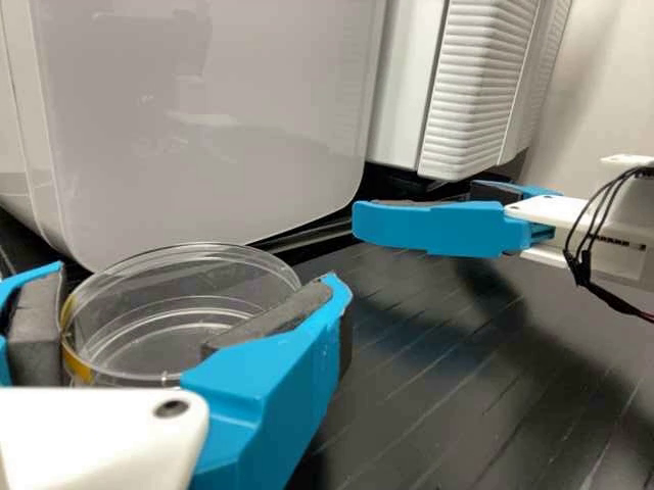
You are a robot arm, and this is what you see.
the point at x=31, y=179 observed depth: 231 millimeters
distance from camera to the point at x=382, y=372: 222 millimeters
the point at x=398, y=48 or the point at x=227, y=53 in front: the point at x=227, y=53
more remote of the point at x=424, y=334 and the point at x=313, y=132: the point at x=313, y=132
the point at x=348, y=37 depth estimate: 338 millimeters
